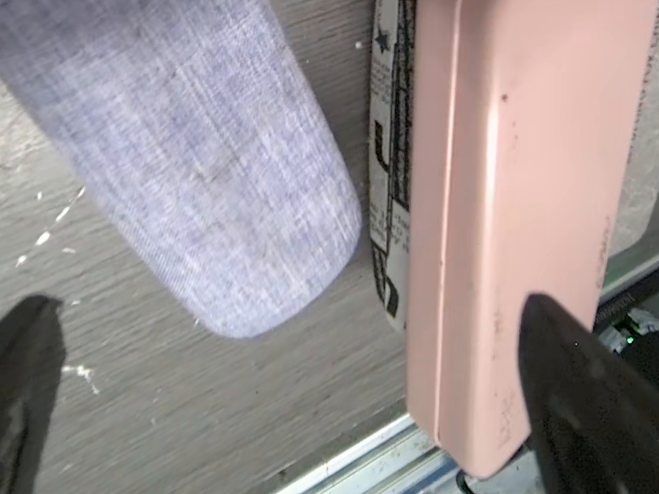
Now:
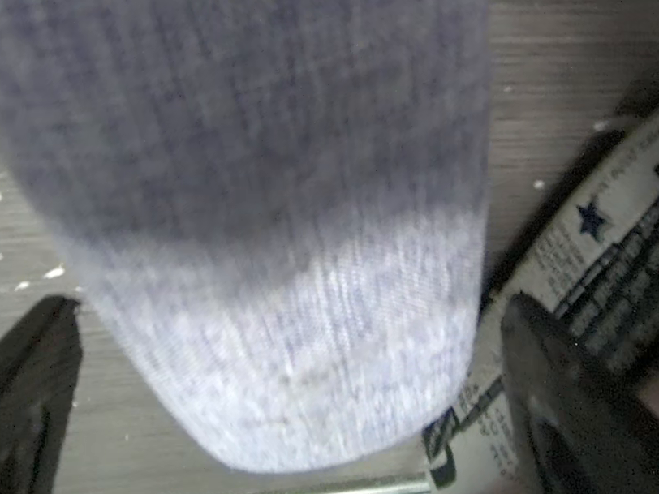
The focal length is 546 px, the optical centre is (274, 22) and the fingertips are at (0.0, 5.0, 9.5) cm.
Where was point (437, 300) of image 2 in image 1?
[278, 95]
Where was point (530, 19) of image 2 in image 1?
out of view
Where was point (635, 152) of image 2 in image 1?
out of view
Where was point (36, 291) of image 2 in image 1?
[32, 266]
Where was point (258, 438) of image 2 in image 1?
[210, 254]
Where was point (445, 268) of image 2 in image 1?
[271, 69]
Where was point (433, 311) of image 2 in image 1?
[281, 105]
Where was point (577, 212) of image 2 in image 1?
[376, 43]
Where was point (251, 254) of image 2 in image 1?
[134, 64]
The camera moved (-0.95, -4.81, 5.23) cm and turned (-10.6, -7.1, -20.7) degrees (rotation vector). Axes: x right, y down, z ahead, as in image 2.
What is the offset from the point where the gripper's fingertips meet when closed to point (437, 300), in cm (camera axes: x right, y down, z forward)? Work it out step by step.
Same point in image 1: (278, 95)
Lens distortion: small
With the camera's turn undone = (278, 95) rotated by (10.6, 7.1, 20.7) degrees = (336, 5)
Parallax in y = 5 − 300 = -295 px
Pixels from centre = 5 − 22 = -17 px
Depth = (focal length × move down − pixels from centre × move ahead) ÷ parallax = (546 × (-4.81) − (-17) × 5.23) ÷ (-295) = (-2626.26 − (-88.91)) ÷ (-295) = -2537.35 ÷ (-295) = 8.6 cm
Right of the camera ≈ 2.6 cm
Down from the camera ≈ 4.1 cm
Offset = (right, down, depth) − fingertips = (2.6, 4.1, 8.6) − (0.0, 5.0, 9.5) = (2.6, -0.9, -0.9) cm
Between the fingers? maybe
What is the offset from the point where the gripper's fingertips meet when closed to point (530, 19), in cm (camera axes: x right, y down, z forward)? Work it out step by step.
Same point in image 1: out of view, so can't triangulate
Estimated depth ≈ 9.8 cm
Right of the camera = (x − centre x) × depth ÷ focal length = (530 − 274) × 9.8 ÷ 546 = 4.6 cm
Down from the camera = (y − centre y) × depth ÷ focal length = (19 − 22) × 9.8 ÷ 546 = -0.1 cm
Offset = (right, down, depth) − fingertips = (4.6, -0.1, 9.8) − (0.0, 5.0, 9.5) = (4.6, -5.1, 0.3) cm
Between the fingers? no
